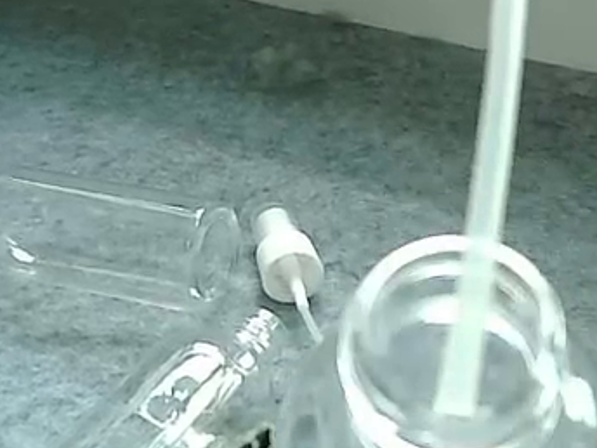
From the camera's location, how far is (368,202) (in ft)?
1.142

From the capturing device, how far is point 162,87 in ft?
1.451

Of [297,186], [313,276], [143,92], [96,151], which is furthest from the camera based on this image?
[143,92]

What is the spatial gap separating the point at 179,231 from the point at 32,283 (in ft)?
0.193

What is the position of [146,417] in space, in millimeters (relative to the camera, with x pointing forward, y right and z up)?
(261, -49, -63)

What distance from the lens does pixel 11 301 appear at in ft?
1.020

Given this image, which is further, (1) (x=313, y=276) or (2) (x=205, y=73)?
(2) (x=205, y=73)

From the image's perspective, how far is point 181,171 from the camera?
37.7 cm

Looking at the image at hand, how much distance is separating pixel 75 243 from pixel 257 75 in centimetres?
15.9

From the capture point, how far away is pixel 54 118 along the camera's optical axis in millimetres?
421

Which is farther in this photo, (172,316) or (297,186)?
(297,186)

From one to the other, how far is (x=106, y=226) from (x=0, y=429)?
0.346ft

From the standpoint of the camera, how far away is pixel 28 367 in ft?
0.929

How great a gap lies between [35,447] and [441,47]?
32.4 centimetres

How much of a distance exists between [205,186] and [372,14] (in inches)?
7.55

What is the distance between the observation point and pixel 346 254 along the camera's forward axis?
320mm

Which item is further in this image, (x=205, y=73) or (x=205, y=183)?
(x=205, y=73)

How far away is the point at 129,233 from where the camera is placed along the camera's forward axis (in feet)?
1.116

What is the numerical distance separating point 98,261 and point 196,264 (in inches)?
1.52

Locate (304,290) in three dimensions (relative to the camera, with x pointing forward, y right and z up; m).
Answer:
(0.297, 0.002, -0.025)

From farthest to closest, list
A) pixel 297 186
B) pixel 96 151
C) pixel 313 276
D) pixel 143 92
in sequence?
pixel 143 92, pixel 96 151, pixel 297 186, pixel 313 276

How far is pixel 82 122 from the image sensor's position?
416mm

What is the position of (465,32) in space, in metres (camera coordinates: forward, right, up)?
(0.467, 0.100, 0.115)
